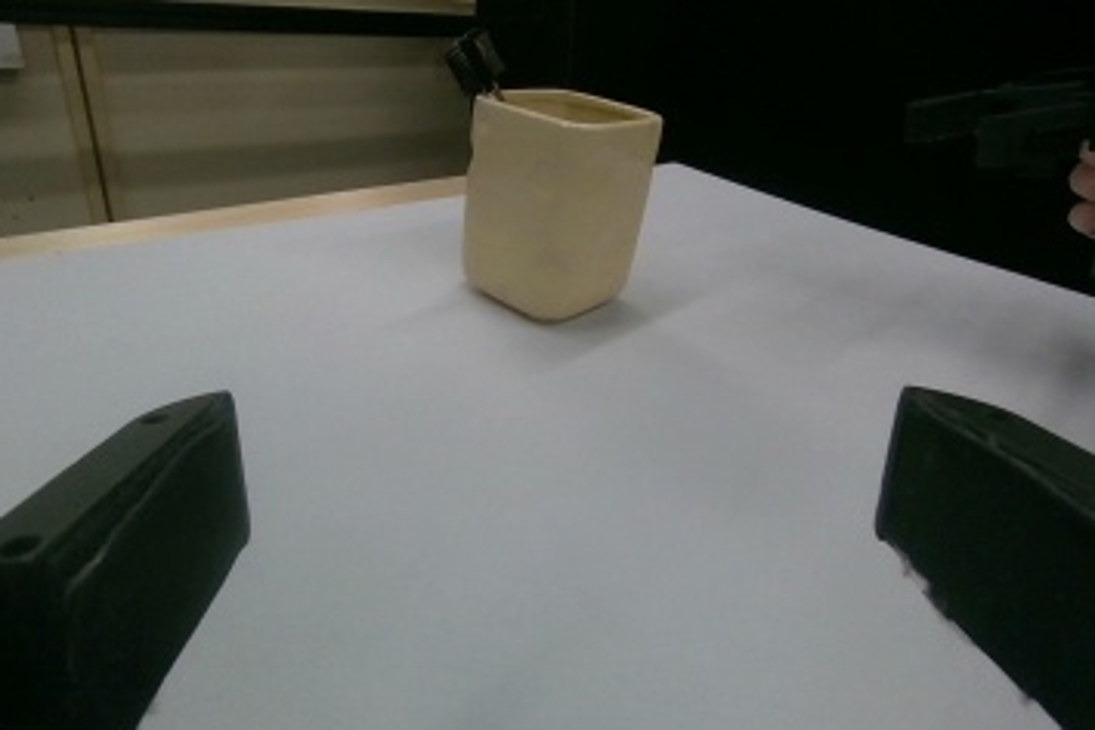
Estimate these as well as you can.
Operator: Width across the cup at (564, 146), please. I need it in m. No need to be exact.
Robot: Best guess: 0.10 meters.
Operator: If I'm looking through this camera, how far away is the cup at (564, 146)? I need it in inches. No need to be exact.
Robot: Somewhere near 13 inches.
